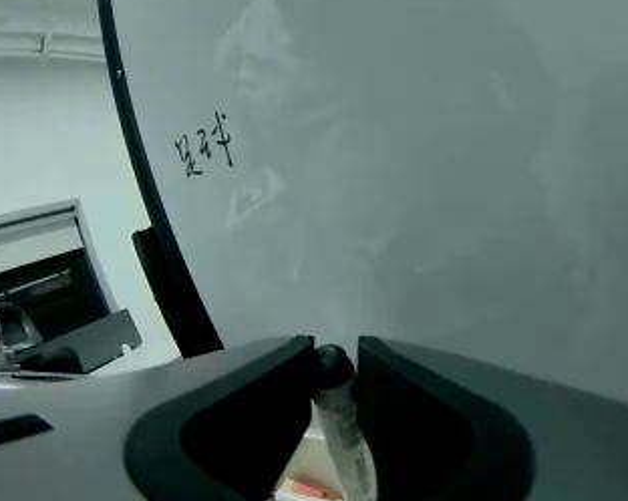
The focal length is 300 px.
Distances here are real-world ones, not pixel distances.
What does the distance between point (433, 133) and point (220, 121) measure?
0.108 m

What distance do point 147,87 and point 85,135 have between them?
2366mm

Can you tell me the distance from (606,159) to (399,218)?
0.255 ft

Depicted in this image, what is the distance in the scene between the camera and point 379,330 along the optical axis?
5.48 inches

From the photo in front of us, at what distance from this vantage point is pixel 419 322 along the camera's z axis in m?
0.127

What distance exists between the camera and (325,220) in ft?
0.439

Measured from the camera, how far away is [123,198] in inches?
79.14

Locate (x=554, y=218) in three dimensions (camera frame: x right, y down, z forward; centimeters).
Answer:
(8.2, -0.8, 8.6)

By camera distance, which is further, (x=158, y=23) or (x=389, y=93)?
(x=158, y=23)

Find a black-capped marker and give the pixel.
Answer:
(349,455)

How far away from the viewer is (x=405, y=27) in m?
0.088

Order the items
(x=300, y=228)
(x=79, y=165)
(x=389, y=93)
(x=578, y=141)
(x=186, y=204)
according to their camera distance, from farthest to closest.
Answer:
(x=79, y=165) > (x=186, y=204) > (x=300, y=228) > (x=389, y=93) > (x=578, y=141)

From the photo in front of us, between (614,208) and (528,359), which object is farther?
(528,359)

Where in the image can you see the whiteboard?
(562, 43)

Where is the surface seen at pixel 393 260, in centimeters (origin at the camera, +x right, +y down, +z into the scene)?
(3.3, 0.5, 12.4)

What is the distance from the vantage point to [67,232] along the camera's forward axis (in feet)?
5.892

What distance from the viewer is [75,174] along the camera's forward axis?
5.809 feet

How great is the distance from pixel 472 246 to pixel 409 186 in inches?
1.29

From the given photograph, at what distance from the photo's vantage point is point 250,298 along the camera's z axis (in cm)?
17.8
